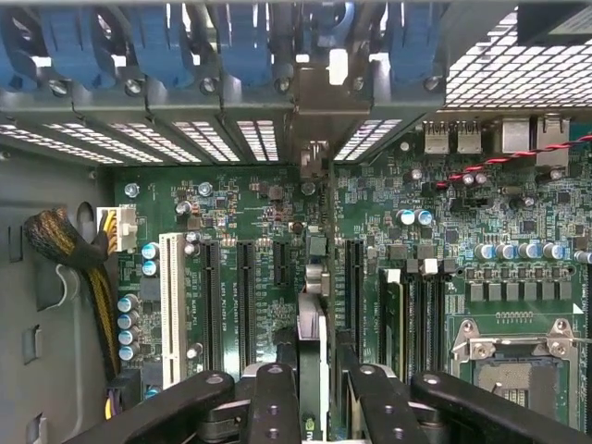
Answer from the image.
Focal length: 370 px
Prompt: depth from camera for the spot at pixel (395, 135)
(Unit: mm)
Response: 138 mm

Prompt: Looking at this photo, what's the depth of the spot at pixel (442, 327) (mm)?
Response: 208 mm

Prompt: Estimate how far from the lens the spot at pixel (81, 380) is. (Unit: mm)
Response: 183 mm

